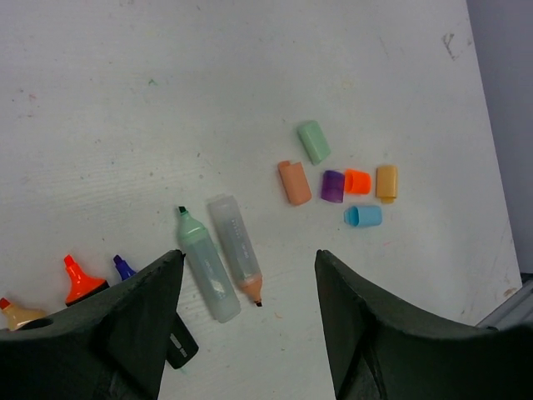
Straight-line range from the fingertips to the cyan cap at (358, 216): 23.3 centimeters.
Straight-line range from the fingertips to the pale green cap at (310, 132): 21.2 centimeters.
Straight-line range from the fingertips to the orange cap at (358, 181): 24.7 centimeters.
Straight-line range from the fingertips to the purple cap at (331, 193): 21.3 centimeters.
